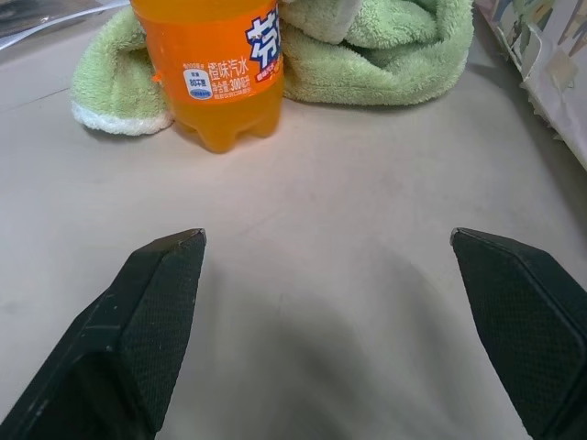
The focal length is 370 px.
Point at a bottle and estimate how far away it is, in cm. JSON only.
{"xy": [210, 64], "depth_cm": 14.0}
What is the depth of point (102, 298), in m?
0.066
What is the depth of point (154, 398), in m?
0.068
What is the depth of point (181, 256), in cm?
8.4
